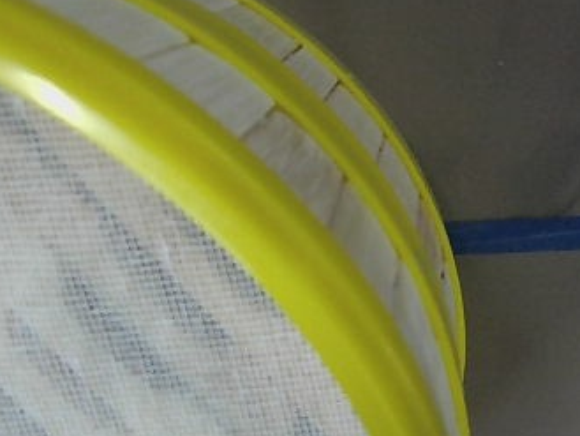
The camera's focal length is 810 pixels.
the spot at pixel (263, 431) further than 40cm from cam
no
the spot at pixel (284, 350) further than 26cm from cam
no
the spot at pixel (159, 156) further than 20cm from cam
no
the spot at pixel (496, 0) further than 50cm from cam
no
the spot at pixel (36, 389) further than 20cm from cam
no
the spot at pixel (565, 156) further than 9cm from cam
yes
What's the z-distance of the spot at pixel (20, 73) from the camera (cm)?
About 9.7cm.
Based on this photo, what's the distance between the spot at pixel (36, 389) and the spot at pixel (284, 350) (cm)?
Roughly 4.9cm in a straight line.
